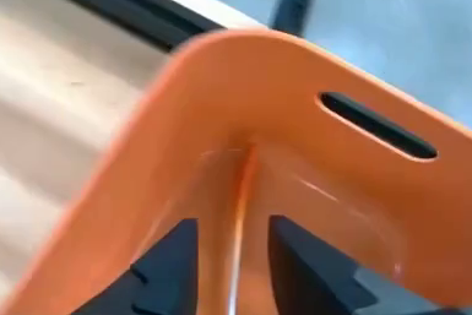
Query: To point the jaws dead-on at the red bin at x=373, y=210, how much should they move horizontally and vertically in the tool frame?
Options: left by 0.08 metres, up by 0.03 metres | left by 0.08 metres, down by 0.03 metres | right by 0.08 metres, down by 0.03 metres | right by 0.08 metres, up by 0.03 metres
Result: right by 0.08 metres, down by 0.03 metres
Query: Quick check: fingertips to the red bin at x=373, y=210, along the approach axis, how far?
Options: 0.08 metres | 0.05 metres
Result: 0.08 metres
